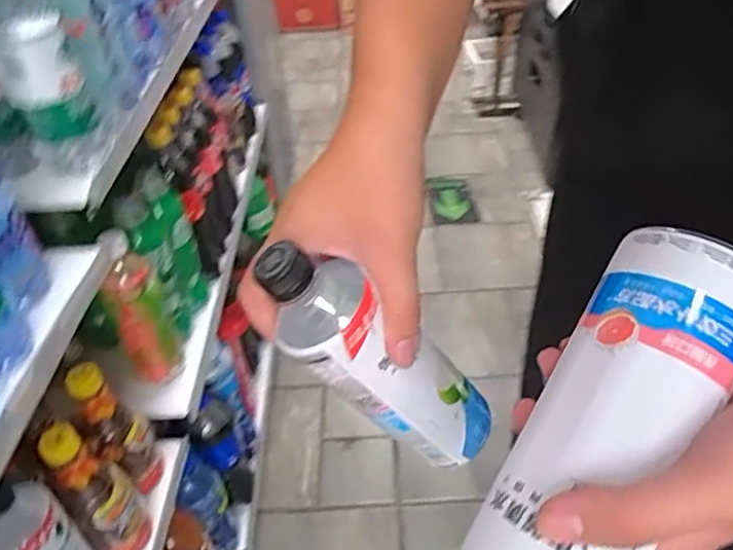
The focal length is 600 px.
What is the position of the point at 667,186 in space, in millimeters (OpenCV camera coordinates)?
(212, -62, 420)

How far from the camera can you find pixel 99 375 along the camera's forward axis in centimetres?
61.5

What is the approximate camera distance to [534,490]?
23.4 cm

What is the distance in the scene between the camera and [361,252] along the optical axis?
0.328 meters

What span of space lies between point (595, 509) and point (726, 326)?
0.089m

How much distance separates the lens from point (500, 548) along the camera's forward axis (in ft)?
0.764

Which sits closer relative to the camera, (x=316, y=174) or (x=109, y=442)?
(x=316, y=174)

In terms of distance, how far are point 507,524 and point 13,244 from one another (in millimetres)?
430

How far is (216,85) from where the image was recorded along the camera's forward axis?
3.591ft

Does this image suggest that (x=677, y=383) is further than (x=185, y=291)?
No

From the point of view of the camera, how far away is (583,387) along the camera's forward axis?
0.241 meters

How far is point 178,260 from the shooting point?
80.1cm

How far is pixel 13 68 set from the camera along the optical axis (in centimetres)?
50.7

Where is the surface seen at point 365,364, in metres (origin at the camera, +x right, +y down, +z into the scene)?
(0.000, 0.050, 0.333)

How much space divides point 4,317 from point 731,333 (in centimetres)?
44.9

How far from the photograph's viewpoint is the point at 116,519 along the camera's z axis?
590mm

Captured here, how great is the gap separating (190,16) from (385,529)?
0.919m

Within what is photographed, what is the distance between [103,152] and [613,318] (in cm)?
50.9

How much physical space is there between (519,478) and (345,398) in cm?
110.9

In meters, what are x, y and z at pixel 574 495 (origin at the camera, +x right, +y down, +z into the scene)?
(0.078, 0.083, 0.220)

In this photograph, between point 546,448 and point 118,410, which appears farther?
point 118,410

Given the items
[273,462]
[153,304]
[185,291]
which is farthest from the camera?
[273,462]

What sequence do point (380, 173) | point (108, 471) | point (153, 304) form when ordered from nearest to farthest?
point (380, 173) < point (108, 471) < point (153, 304)
